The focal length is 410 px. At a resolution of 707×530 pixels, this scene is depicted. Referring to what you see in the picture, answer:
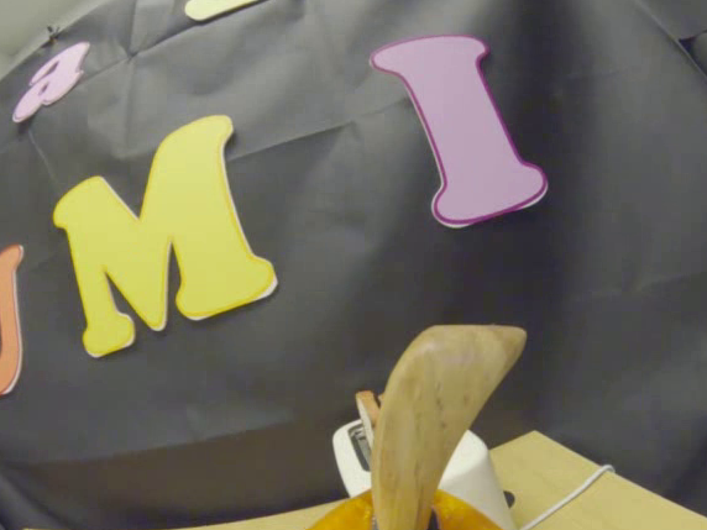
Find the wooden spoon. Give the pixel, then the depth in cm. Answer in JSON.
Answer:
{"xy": [423, 437], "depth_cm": 8.6}

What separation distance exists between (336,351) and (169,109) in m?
0.51

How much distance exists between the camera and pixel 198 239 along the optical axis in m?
0.52

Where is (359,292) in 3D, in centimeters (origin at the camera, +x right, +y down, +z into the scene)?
(0.7, 3.6, 48.7)

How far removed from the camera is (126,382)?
0.51 meters

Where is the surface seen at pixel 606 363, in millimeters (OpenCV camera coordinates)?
(352, 142, 473)

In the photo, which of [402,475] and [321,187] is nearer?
[402,475]

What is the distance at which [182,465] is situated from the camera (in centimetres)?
49.4

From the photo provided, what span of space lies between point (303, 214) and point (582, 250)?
36.5cm

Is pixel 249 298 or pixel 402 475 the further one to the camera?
pixel 249 298

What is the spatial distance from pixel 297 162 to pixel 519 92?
32.3cm

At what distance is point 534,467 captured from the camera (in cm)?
43.6

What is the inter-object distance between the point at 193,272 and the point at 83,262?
0.723 feet

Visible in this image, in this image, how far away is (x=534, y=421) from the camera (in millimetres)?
524

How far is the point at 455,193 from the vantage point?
18.85 inches

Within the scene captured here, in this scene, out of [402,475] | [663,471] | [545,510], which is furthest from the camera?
[663,471]

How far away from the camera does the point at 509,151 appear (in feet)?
1.57

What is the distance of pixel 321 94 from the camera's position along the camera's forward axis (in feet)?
1.75
